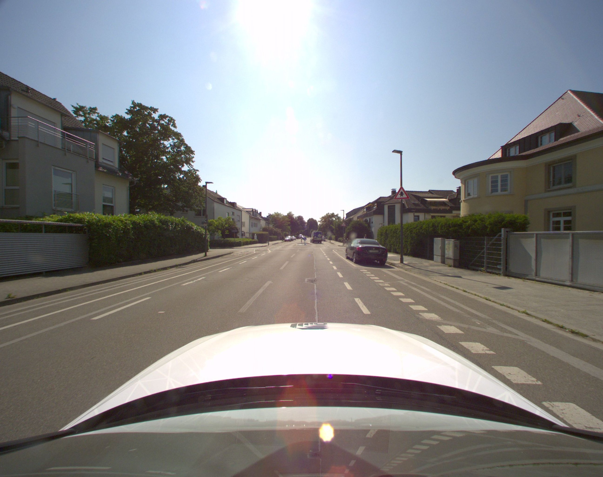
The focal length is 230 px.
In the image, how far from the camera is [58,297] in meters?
5.96

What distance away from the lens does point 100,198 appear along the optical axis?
16.4 metres

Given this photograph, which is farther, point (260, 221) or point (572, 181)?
point (260, 221)

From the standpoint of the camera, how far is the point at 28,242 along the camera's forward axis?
840 centimetres

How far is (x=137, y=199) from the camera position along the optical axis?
2789 cm

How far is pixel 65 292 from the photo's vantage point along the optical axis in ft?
21.8

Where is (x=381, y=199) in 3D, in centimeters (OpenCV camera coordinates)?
(1546, -754, 4577)

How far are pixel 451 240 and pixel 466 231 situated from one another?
0.80 m

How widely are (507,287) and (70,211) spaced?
68.2ft

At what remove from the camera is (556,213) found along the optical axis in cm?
1692

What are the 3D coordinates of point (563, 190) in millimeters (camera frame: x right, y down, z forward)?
(16442, -2932, 14415)

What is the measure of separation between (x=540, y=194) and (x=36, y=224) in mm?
29440

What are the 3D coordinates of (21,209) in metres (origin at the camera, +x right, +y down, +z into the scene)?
(-13.87, -1.36, 11.00)

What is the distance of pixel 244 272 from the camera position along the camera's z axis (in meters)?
9.46

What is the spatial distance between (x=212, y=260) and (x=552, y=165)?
23.7 meters

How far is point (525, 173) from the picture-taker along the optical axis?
653 inches

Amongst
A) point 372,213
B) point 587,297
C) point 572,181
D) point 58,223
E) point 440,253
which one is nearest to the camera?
point 587,297

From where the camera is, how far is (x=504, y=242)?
29.5 feet

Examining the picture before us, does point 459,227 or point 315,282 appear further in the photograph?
point 459,227

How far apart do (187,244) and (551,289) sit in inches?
820

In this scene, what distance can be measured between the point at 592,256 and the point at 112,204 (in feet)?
84.3

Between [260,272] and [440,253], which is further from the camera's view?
[440,253]

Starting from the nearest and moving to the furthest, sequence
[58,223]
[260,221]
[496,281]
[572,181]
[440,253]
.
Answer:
[496,281] → [58,223] → [440,253] → [572,181] → [260,221]
